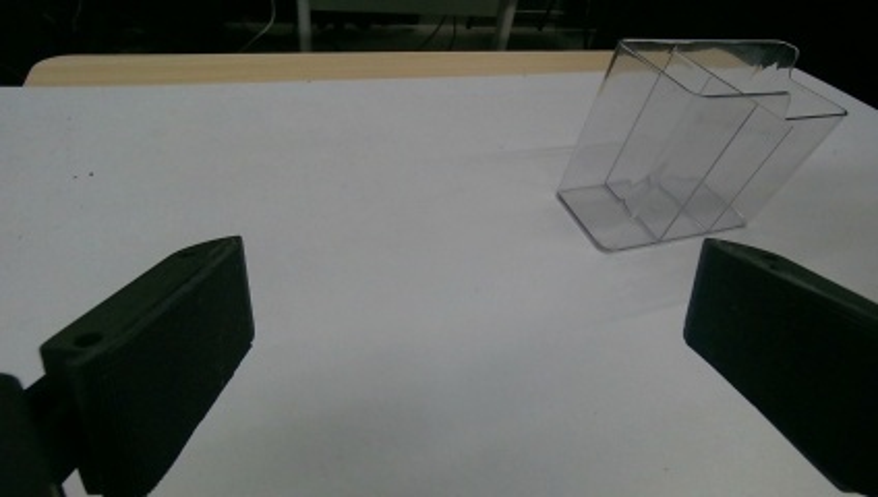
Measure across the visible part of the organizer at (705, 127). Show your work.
Physical size ~ 13.5 cm
Edges: (576, 144), (816, 144)
Size in pixels = 816 - 576 = 240 px
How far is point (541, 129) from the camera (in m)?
0.360
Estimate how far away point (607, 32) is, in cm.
137.4
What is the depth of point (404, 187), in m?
0.284
